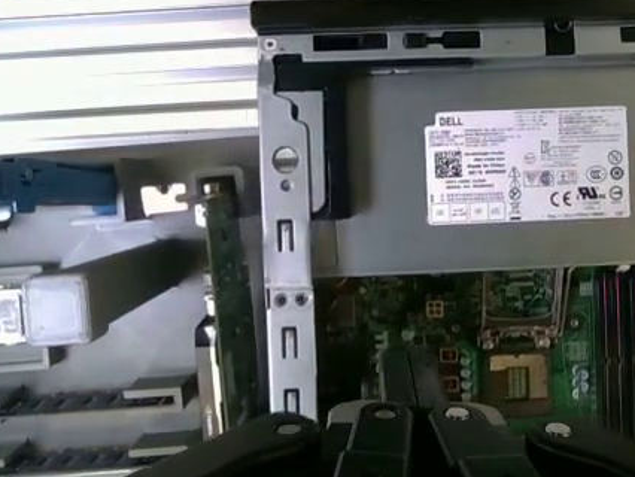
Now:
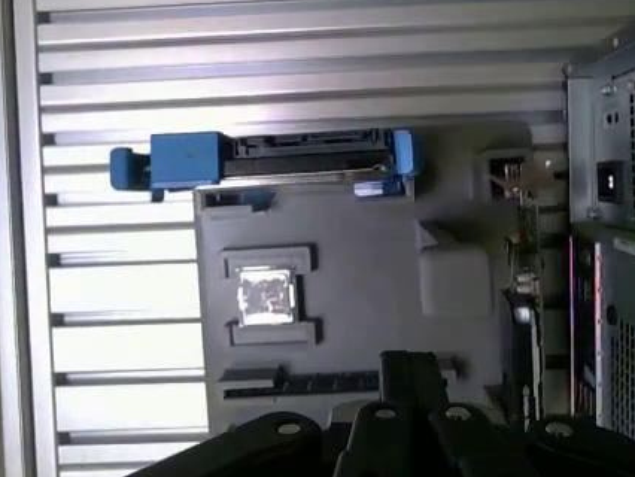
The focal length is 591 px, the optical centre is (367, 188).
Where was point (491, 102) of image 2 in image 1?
[229, 119]
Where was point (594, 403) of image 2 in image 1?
hidden
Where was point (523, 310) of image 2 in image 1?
[209, 330]
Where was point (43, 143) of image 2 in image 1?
out of view
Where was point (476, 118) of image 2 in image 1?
[214, 136]
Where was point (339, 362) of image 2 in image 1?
[79, 381]
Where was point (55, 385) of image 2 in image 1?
out of view
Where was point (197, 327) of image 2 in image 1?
out of view
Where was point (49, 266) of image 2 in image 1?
out of view
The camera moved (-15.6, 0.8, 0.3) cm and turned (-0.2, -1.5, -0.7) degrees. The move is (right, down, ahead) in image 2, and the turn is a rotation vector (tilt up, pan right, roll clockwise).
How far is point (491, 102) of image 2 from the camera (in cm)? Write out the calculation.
Match in image 1: (229, 119)
Lens distortion: small
Without the rotation = (229, 119) rotated by (0.2, 1.5, 0.7) degrees = (246, 116)
Disparity in x = 246 - 491 = -245 px
Pixels from centre = 246 - 367 = -121 px
Depth = (focal length * move right - pixels from centre * move ahead) / disparity = (591 * (-15.6) - (-121) * 0.3) / (-245) = (-9219.6 - (-36.3)) / (-245) = -9183.3 / (-245) = 37.5 cm
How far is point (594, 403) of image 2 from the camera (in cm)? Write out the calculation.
Match in image 1: hidden, so can't triangulate
Depth by eye ~ 33.0 cm
